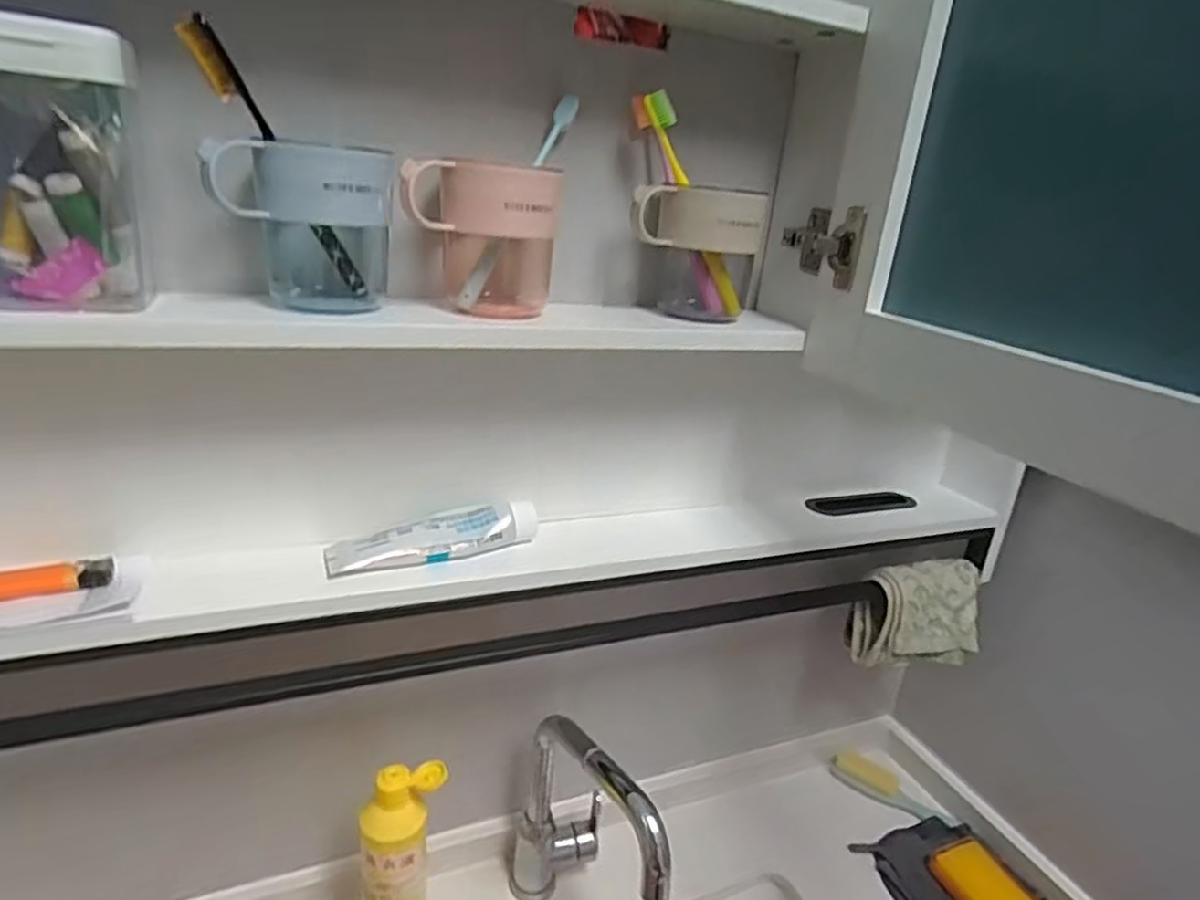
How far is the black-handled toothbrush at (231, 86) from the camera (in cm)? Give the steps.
Opposite edges: (188, 19), (366, 297)
Actual size across the line of sight: about 20.4 cm
Apparent size = sqrt((366 - 188)^2 + (297 - 19)^2) = 330 px
Focal length: about 730 px
Depth = focal length * actual size / apparent size = 730 * 20.4 / 330 = 45.1 cm
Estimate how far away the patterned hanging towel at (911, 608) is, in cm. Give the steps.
Opposite edges: (849, 613), (978, 613)
Actual size across the line of sight: about 13.7 cm
Apparent size = 978 - 849 = 129 px
Depth = focal length * actual size / apparent size = 730 * 13.7 / 129 = 77.5 cm
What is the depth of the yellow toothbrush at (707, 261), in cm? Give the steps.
Opposite edges: (651, 92), (728, 317)
Actual size across the line of sight: about 18.6 cm
Apparent size = sqrt((728 - 651)^2 + (317 - 92)^2) = 238 px
Depth = focal length * actual size / apparent size = 730 * 18.6 / 238 = 57.1 cm
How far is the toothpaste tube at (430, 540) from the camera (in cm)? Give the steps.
Opposite edges: (323, 561), (537, 518)
Actual size across the line of sight: about 17.4 cm
Apparent size = sqrt((537 - 323)^2 + (561 - 518)^2) = 218 px
Depth = focal length * actual size / apparent size = 730 * 17.4 / 218 = 58.3 cm
